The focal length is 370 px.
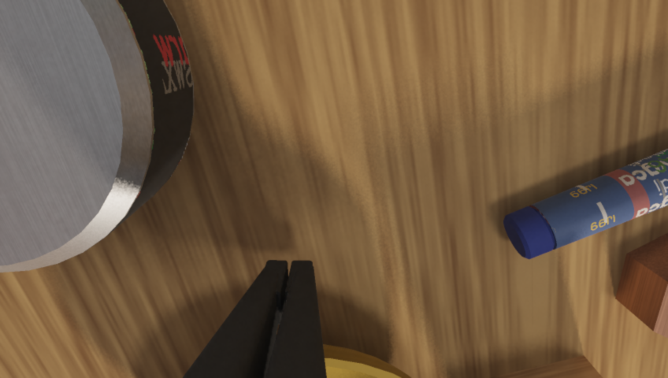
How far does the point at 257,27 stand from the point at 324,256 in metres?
0.073

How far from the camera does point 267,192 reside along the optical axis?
117 mm

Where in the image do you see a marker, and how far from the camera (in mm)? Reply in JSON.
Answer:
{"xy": [590, 207], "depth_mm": 107}

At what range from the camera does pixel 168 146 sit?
3.55 inches

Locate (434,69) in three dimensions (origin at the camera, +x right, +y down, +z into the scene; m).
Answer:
(0.028, -0.034, 0.105)

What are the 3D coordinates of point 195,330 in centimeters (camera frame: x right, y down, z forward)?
(-5.0, 5.1, 13.5)

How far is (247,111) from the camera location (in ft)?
0.355

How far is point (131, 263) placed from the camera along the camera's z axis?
0.125 metres

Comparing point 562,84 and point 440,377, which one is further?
point 440,377

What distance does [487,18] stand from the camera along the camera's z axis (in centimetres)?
10.1

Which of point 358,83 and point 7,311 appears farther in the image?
point 7,311

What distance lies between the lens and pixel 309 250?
0.409ft

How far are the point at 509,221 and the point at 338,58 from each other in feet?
0.232

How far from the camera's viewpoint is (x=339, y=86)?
0.348 ft

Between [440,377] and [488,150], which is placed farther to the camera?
[440,377]

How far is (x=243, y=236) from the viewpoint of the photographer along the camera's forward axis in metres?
0.122

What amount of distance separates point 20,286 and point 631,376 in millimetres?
230

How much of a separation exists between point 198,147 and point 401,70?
6.3 cm
